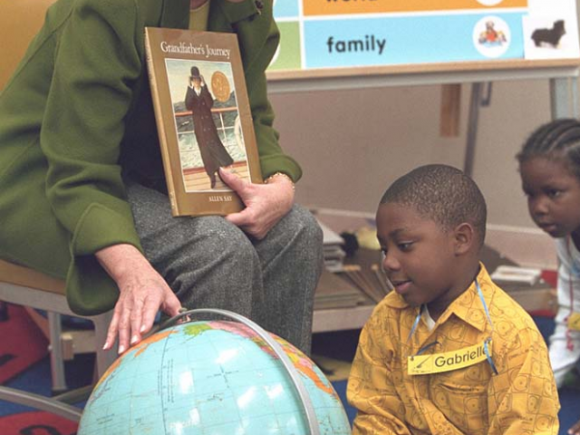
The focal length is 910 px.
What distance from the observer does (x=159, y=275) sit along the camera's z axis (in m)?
1.58

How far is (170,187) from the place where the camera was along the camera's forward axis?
5.79 feet

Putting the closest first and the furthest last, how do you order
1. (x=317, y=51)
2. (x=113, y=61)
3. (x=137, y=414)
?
(x=137, y=414) < (x=113, y=61) < (x=317, y=51)

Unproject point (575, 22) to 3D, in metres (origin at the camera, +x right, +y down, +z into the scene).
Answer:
(0.87, -0.60, 2.79)

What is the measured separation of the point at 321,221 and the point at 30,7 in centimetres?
226

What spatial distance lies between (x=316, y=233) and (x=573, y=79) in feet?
4.43

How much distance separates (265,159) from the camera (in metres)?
2.01

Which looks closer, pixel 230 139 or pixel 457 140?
pixel 230 139

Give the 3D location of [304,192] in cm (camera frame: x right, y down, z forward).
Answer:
(7, -12, 442)

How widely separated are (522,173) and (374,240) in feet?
4.35

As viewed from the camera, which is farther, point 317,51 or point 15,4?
point 317,51

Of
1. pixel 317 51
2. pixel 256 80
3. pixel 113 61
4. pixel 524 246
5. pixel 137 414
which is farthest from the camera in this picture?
pixel 524 246

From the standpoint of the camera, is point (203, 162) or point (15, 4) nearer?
point (203, 162)

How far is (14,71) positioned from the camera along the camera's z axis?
78.1 inches

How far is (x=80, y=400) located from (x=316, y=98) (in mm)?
2200

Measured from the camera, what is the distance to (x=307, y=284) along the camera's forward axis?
1.90m

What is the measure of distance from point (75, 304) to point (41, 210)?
0.24m

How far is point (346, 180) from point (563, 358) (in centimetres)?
192

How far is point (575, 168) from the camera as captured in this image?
2.33m

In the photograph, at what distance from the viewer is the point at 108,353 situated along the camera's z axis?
187cm

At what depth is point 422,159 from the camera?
4.37 m

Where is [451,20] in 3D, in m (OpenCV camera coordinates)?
(0.49, -0.59, 2.75)

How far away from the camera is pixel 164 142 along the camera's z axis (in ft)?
5.82
